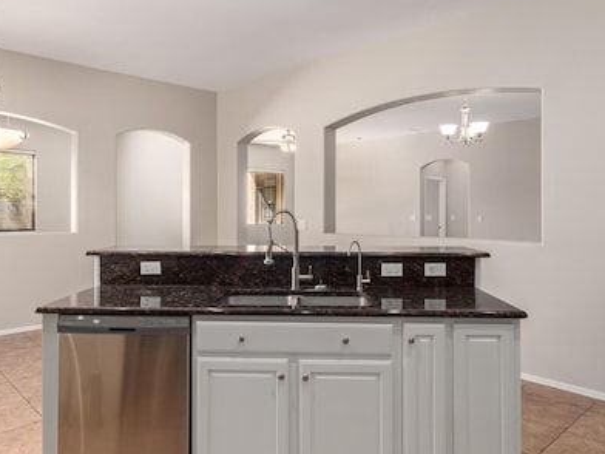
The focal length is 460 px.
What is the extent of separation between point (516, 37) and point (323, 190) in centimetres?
238

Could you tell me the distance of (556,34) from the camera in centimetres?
345

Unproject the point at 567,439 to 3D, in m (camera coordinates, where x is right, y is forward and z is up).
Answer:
(1.53, 2.80, -1.22)

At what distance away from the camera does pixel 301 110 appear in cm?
535

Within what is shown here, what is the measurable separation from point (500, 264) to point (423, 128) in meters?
5.18

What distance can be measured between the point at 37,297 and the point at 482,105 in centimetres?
626

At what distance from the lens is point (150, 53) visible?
479cm

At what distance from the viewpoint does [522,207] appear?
307 inches

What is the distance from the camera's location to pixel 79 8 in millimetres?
3657

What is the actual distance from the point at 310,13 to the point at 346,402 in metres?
3.10

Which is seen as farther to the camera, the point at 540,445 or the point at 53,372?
the point at 540,445

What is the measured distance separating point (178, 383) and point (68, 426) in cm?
54

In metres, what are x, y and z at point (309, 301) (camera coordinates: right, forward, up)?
(0.03, 2.42, -0.38)

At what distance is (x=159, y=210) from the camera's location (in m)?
7.44

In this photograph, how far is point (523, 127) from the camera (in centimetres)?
772

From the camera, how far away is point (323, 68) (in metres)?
5.09

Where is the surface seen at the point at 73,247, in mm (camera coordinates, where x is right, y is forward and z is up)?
(-2616, 5231, -229)

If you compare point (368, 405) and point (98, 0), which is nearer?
point (368, 405)

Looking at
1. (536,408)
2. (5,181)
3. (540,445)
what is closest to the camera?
(540,445)

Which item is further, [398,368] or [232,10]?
[232,10]

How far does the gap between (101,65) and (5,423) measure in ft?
12.6

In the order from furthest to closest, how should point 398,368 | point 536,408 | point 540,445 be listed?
point 536,408
point 540,445
point 398,368

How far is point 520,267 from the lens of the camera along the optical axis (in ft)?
12.2
